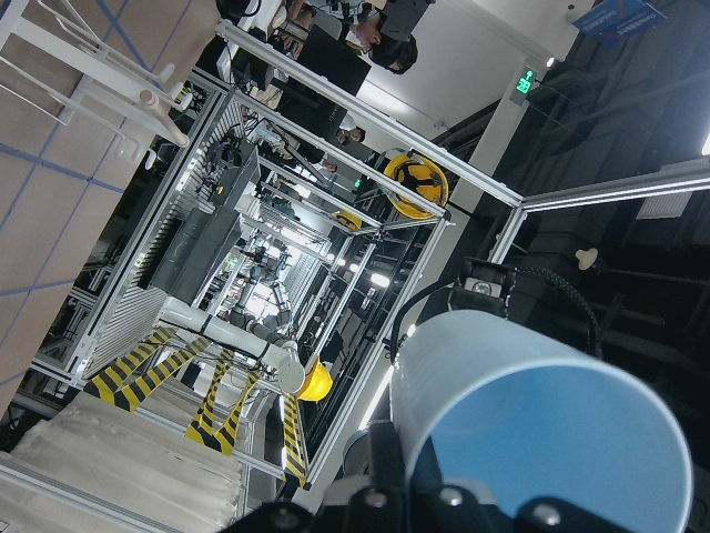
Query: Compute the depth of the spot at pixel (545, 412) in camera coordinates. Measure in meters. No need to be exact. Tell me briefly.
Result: Its depth is about 0.20 m.
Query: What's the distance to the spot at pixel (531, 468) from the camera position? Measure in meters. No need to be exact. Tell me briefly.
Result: Depth: 0.20 m.
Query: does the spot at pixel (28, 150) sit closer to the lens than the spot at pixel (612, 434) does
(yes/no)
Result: No.
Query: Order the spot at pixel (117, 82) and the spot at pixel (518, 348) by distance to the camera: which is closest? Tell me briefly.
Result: It's the spot at pixel (518, 348).
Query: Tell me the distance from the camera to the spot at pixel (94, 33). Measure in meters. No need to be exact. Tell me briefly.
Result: Roughly 0.72 m from the viewpoint.
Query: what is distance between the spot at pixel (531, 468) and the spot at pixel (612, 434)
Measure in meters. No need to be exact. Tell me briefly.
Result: 0.04 m or so.
